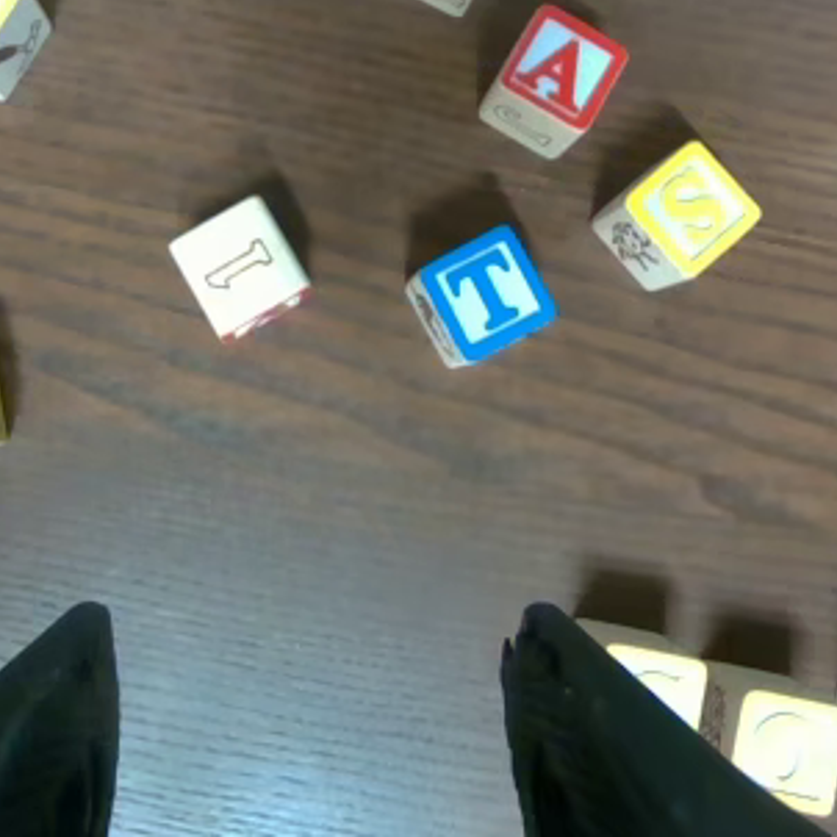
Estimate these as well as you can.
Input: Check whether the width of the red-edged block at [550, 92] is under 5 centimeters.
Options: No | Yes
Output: Yes
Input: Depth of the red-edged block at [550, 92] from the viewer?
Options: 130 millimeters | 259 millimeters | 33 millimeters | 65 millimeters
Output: 259 millimeters
